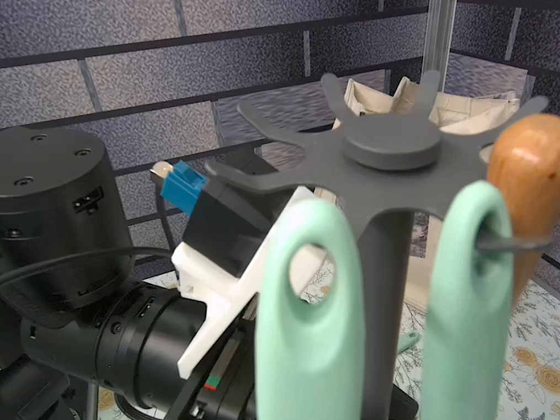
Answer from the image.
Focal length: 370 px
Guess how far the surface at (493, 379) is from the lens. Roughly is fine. About 3 inches
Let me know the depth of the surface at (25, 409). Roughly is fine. About 15 inches
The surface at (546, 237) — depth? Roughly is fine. About 3 inches
